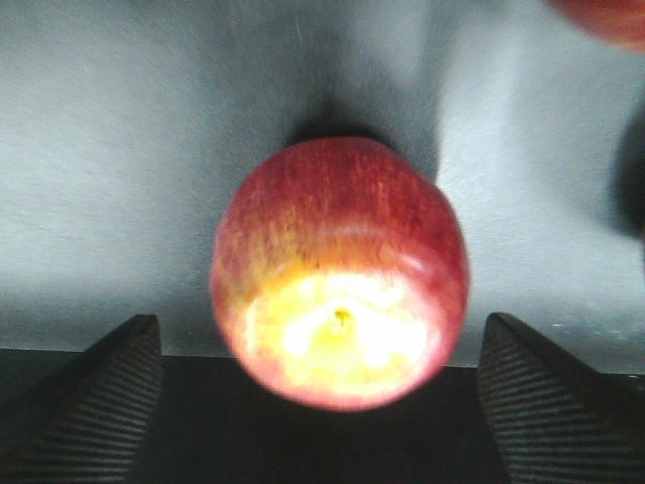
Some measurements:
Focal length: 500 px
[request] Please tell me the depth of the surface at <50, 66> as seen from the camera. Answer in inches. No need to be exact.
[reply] approx. 7 in
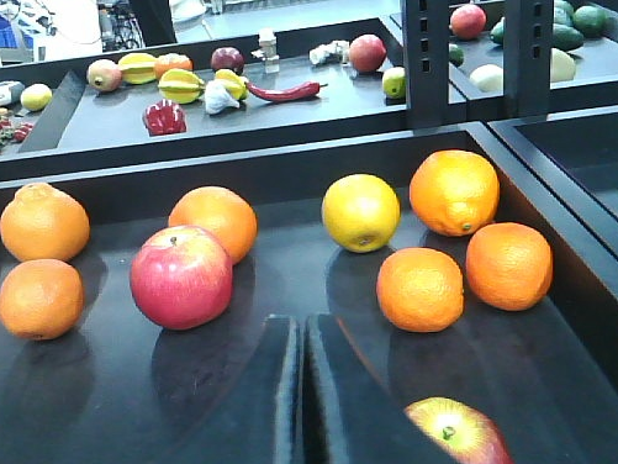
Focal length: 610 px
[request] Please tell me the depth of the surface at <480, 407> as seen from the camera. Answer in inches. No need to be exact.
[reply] approx. 18 in
